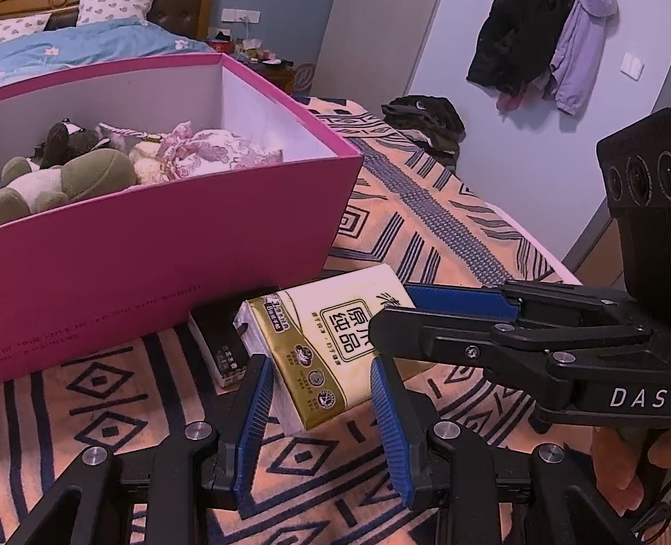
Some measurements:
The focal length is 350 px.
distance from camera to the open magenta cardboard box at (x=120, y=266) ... 14.7 cm
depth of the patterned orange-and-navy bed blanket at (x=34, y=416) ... 13.3 cm
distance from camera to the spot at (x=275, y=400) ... 12.8 cm
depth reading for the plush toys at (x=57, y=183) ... 18.5 cm
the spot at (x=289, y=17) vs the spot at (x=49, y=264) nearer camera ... the spot at (x=49, y=264)
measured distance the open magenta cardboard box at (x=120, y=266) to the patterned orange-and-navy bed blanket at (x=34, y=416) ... 10.8 cm
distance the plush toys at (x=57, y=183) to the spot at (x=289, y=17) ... 232.7 cm
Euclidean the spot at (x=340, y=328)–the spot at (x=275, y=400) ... 3.8 cm
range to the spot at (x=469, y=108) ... 146.2 cm
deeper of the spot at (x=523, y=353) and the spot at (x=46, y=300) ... the spot at (x=46, y=300)
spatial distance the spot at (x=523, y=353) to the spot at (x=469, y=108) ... 168.5 cm
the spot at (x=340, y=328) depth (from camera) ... 13.5 cm
